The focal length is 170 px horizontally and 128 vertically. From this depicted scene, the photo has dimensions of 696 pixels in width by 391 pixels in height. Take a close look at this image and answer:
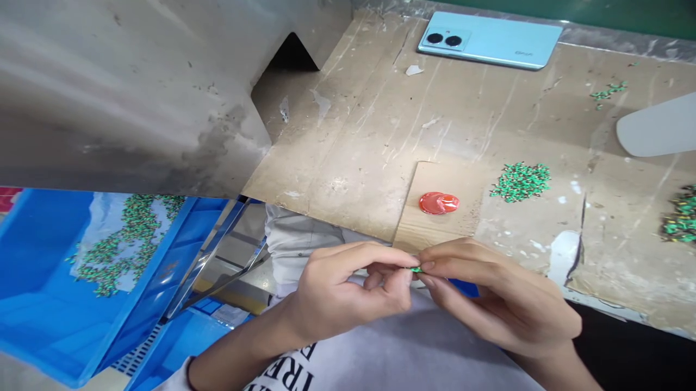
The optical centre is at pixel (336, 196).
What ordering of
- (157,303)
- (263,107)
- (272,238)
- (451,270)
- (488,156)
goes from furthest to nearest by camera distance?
(157,303)
(272,238)
(263,107)
(488,156)
(451,270)

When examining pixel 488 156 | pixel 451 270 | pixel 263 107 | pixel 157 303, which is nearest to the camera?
pixel 451 270

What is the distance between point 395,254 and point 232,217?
1.634 feet

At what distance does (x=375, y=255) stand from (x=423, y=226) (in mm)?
121

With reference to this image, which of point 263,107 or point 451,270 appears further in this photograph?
point 263,107

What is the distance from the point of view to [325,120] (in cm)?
24.1

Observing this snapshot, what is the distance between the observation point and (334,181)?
0.767ft

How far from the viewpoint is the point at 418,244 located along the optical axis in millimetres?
214

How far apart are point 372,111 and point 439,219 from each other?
0.21 metres

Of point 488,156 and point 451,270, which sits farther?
point 488,156

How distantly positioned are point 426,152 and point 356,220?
15.3cm

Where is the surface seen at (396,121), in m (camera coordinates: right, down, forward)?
(0.082, -0.137, 0.233)

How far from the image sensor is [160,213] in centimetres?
52.8

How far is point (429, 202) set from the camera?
0.650ft

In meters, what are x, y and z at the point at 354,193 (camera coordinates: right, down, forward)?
(0.024, -0.006, 0.231)

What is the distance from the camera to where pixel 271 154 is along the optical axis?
0.25 m

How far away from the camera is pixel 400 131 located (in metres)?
0.23

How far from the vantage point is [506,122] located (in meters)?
0.22

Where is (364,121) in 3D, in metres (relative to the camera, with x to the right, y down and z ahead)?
(0.038, -0.140, 0.236)

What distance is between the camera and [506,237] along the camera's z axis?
8.26 inches

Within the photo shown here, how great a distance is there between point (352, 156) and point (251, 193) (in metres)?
0.16

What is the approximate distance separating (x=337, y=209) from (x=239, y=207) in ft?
1.24

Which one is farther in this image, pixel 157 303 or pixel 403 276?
pixel 157 303
